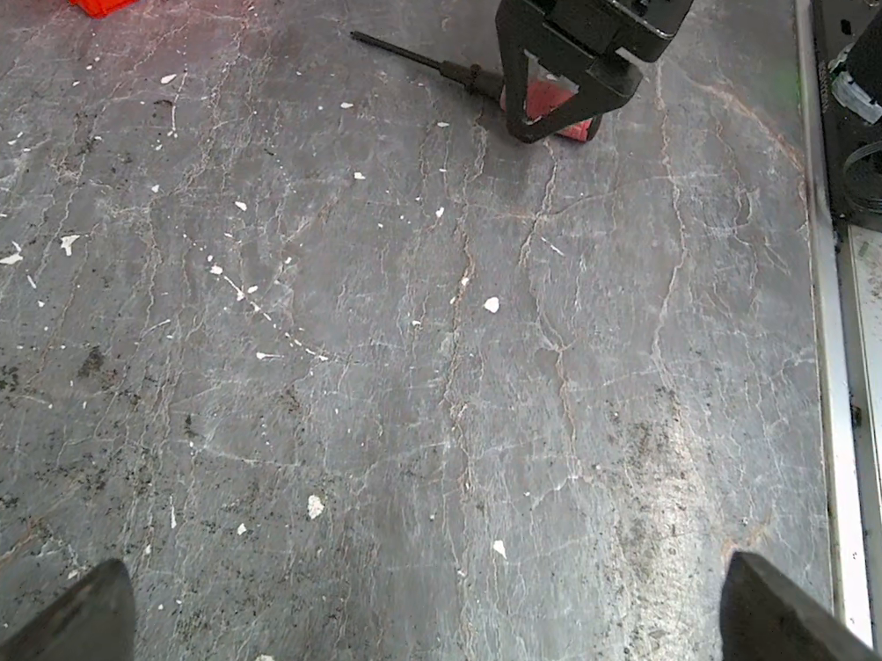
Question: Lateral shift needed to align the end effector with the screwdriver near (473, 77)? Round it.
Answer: right 3 cm

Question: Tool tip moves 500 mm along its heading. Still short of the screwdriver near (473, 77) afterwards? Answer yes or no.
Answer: no

